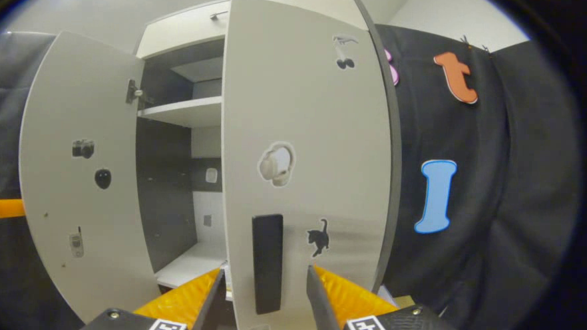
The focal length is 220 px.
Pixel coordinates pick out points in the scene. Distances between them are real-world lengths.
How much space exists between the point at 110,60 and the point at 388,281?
1.168 m

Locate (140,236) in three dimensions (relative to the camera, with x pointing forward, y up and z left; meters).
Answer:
(0.347, -0.172, 0.328)

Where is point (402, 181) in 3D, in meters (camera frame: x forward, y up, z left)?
(0.673, -0.058, -0.385)

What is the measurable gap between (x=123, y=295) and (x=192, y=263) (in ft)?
0.822

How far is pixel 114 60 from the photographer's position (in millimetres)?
244

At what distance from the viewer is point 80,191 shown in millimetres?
202

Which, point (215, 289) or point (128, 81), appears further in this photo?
point (128, 81)

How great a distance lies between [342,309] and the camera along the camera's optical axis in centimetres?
8.4

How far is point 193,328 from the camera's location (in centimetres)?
5.9

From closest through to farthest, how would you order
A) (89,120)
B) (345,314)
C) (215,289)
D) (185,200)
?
(345,314), (215,289), (89,120), (185,200)

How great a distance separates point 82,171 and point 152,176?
0.718ft

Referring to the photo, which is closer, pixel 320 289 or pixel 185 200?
pixel 320 289

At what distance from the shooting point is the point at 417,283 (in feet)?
2.191

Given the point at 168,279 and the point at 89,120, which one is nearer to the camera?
the point at 89,120

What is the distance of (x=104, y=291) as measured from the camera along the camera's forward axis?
197 millimetres

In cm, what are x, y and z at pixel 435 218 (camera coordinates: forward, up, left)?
(63.9, -20.5, -53.6)

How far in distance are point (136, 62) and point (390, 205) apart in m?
0.575

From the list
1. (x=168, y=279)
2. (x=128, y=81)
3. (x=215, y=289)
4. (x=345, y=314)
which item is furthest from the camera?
(x=168, y=279)

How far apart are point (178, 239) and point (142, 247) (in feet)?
0.587

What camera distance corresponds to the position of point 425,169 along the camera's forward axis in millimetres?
644

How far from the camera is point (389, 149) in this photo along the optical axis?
0.988 feet

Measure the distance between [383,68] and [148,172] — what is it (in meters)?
0.543

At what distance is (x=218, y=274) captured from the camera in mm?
121
